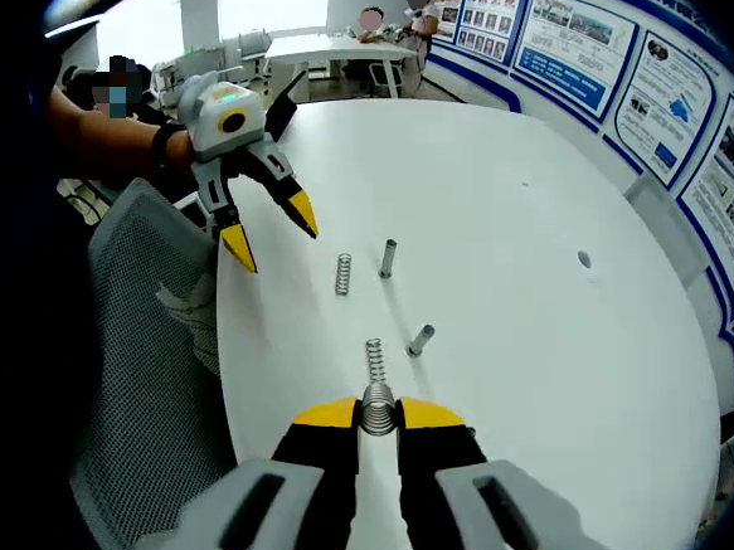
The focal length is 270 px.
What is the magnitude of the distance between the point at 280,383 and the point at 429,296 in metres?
0.20

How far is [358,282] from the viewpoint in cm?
31.9

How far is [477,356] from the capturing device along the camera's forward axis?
0.894 ft

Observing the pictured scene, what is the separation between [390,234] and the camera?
0.36 metres

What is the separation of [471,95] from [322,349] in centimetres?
345.6

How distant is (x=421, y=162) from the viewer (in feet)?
1.57

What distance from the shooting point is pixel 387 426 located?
0.11 m

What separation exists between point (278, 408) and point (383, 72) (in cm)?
244.0

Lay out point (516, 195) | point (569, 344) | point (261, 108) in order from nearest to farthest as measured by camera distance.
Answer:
point (261, 108) < point (569, 344) < point (516, 195)

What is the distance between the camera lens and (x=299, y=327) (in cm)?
28.1

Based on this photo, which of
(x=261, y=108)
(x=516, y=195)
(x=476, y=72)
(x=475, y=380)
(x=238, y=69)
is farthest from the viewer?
(x=476, y=72)

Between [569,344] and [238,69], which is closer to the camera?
[569,344]

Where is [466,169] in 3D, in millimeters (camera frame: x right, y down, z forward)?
(200, -216, 484)

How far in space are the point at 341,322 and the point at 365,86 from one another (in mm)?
2519

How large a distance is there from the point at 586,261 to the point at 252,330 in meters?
0.55

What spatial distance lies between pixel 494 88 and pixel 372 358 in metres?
3.16

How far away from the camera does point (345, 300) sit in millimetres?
305

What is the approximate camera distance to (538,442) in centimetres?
21.1

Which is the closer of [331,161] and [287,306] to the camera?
[287,306]

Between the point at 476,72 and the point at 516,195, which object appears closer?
the point at 516,195

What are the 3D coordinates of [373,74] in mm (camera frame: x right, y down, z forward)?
(30, -1718, 1815)

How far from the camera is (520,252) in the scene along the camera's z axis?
36.6cm

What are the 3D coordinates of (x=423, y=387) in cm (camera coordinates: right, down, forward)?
(5.7, 11.5, 25.2)
